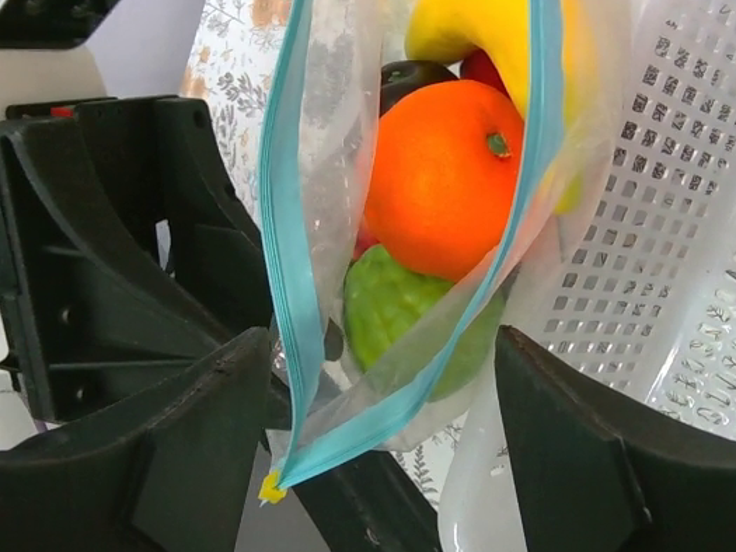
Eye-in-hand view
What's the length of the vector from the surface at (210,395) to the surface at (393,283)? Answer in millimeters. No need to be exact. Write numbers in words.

one hundred twenty-nine millimetres

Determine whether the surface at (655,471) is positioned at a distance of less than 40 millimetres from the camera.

no

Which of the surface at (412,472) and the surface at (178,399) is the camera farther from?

the surface at (412,472)

